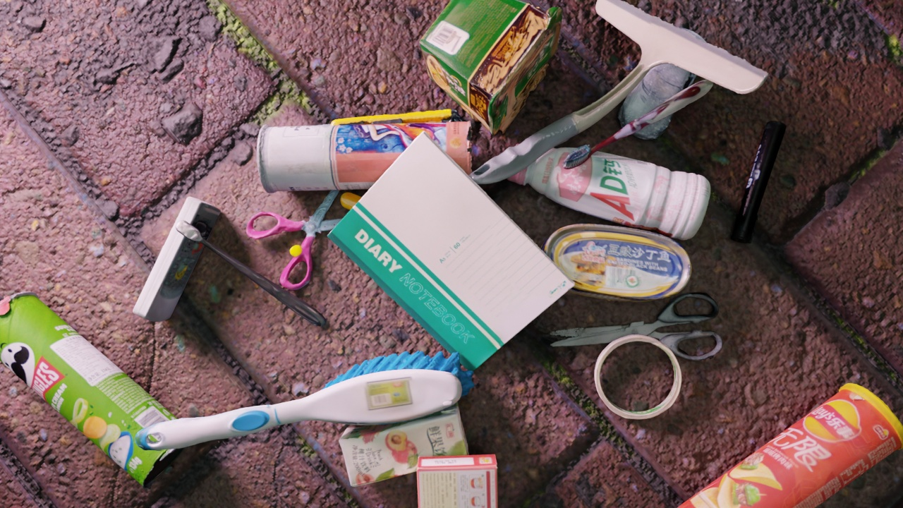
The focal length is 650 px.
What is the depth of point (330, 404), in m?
0.61
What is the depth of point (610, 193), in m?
0.63
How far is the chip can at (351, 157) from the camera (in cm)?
67.1
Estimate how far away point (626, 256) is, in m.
0.64
